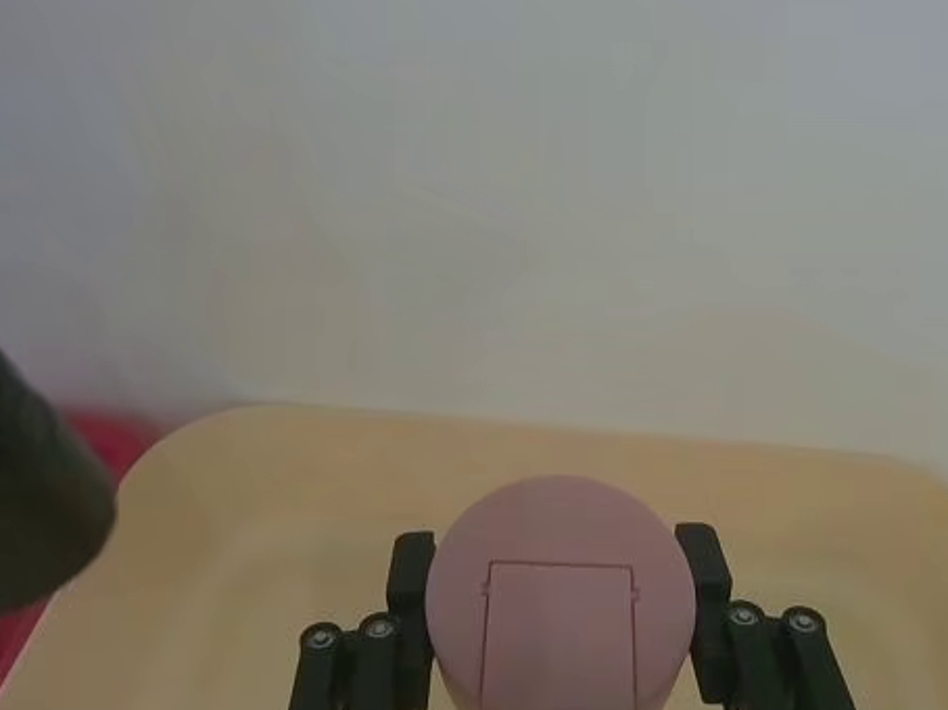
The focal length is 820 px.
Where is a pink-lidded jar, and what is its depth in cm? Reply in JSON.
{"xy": [552, 627], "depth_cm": 14.9}
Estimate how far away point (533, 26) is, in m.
0.247
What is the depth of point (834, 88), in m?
0.252
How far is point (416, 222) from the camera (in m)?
0.300
